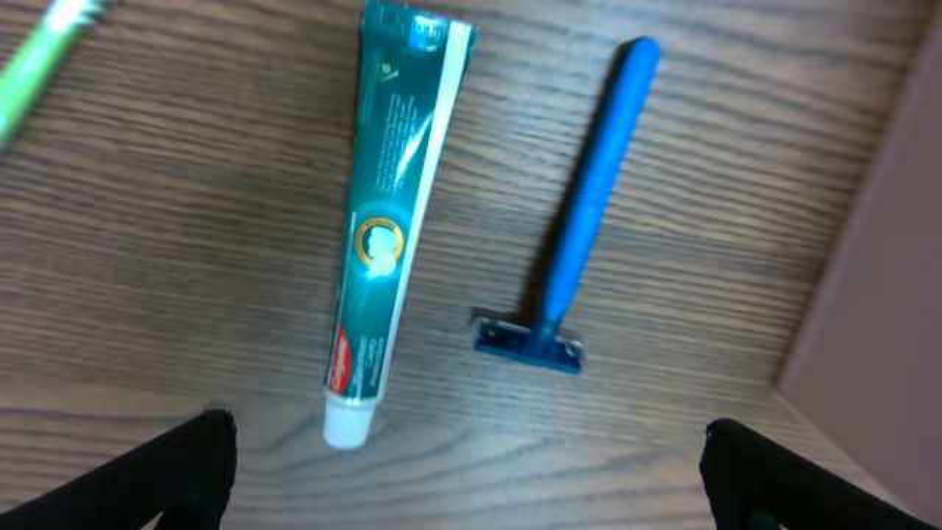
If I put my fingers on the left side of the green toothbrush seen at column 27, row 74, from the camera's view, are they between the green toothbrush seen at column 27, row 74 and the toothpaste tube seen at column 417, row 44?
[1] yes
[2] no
2
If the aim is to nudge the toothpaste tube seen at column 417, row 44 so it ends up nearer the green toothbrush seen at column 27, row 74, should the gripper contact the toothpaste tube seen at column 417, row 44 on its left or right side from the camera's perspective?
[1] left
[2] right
2
